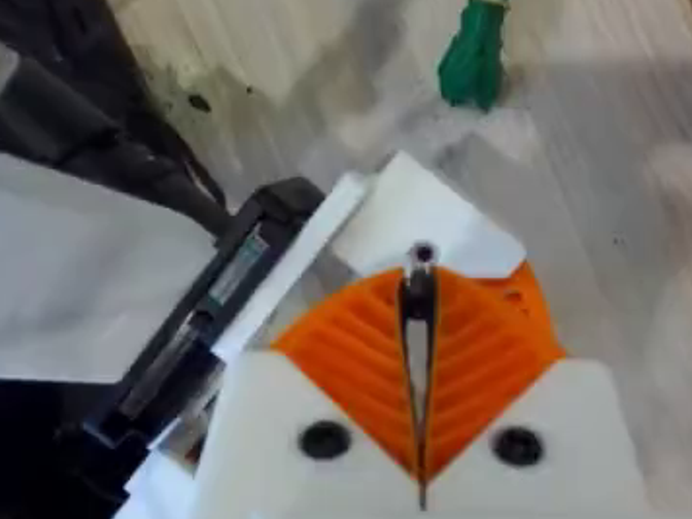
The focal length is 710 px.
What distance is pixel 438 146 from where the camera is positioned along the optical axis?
388mm

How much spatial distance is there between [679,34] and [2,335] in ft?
1.07

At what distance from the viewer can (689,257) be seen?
0.37 meters

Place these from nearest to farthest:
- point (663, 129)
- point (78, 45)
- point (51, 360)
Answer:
point (51, 360)
point (663, 129)
point (78, 45)

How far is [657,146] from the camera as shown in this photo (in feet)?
1.18

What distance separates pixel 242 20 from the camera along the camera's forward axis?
1.318ft

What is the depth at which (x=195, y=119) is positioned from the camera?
1.385ft

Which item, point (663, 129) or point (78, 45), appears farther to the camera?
point (78, 45)

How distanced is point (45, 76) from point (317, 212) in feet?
0.35

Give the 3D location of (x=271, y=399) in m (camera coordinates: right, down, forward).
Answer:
(-0.013, 0.025, 0.129)

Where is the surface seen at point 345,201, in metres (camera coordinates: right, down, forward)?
(0.000, -0.017, 0.212)

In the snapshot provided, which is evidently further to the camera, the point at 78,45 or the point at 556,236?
the point at 78,45

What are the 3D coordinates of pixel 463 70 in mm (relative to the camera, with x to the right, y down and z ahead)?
(59, -95, 353)

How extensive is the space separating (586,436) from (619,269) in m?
0.28

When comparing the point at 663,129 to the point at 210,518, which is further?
the point at 663,129

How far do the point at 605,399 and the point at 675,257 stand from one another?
274 millimetres

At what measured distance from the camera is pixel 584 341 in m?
0.39

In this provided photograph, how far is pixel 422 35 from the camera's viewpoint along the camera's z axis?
0.38 metres

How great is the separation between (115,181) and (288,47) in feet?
0.64

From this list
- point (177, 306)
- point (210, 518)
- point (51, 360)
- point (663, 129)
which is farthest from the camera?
point (663, 129)

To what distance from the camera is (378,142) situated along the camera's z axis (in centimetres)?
39.7

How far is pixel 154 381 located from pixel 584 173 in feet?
0.81

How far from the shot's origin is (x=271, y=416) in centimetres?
12.5
